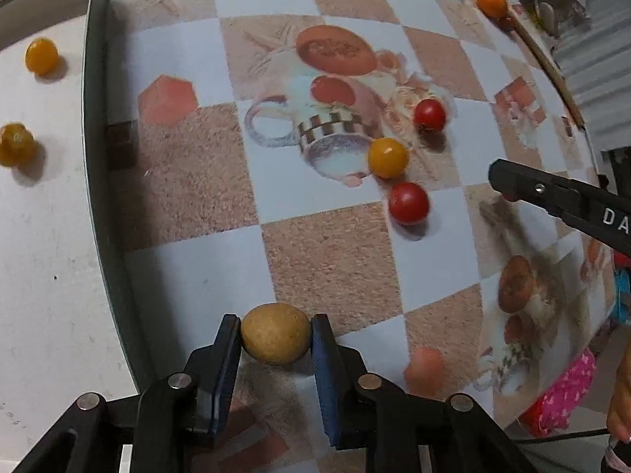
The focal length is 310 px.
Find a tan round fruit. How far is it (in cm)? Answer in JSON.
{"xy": [275, 340], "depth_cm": 10.4}
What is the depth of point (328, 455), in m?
0.136
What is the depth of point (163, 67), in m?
0.136
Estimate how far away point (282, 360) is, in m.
0.105
